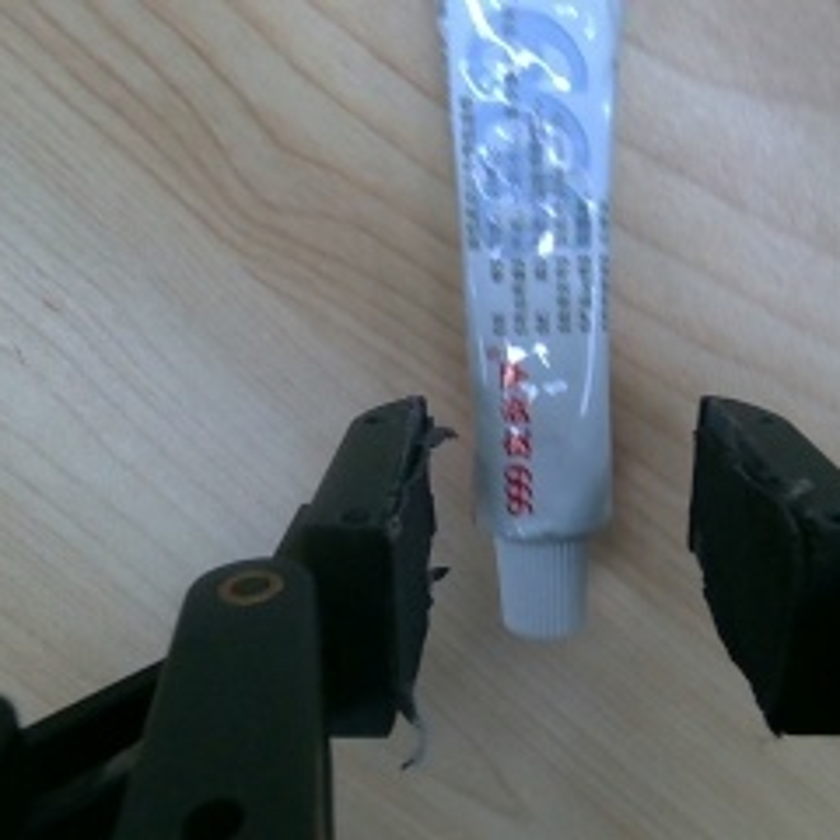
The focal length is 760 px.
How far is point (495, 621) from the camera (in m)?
0.137
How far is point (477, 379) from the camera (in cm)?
10.8
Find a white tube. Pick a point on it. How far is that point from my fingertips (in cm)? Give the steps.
Where the fingertips would meet: pixel (562, 478), depth ≈ 11.2 cm
White tube: pixel (537, 351), depth ≈ 10.5 cm
Ahead = object depth - fingertip depth = 10.5 - 11.2 = -0.7 cm
Right of the fingertips ≈ -0.4 cm
Down from the fingertips ≈ -1.8 cm
Distance = sqrt(ahead^2 + right^2 + down^2) = sqrt((-0.7)^2 + (-0.4)^2 + (-1.8)^2) = 2.0 cm
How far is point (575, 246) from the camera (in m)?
0.103
